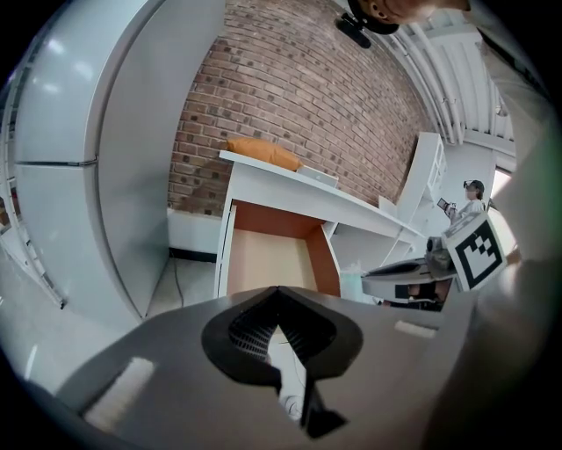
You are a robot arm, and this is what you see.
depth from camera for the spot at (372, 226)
47.0 cm, roughly.
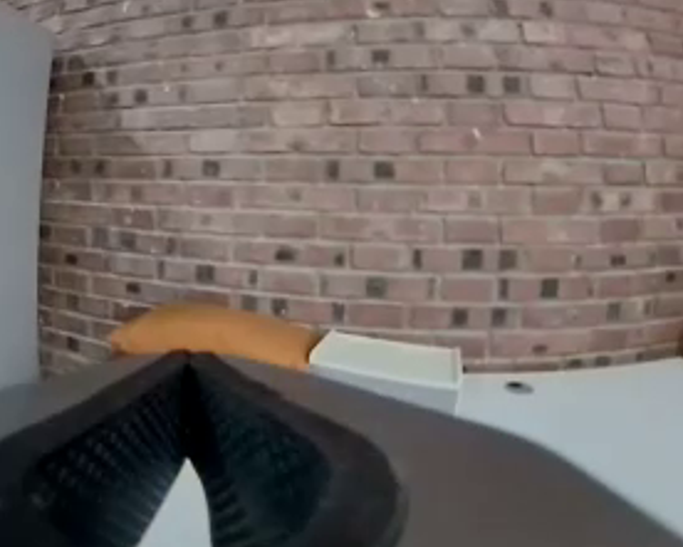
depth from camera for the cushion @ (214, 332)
66.1 cm, roughly.
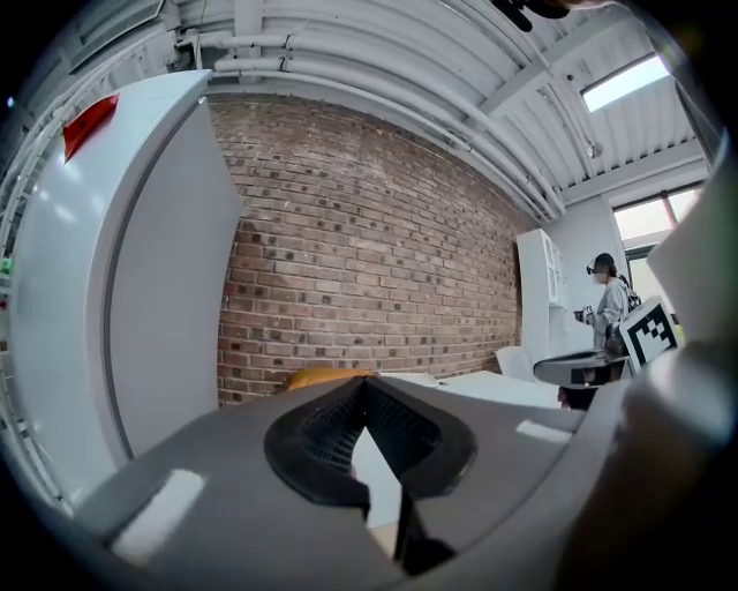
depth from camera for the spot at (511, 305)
134.9 cm, roughly.
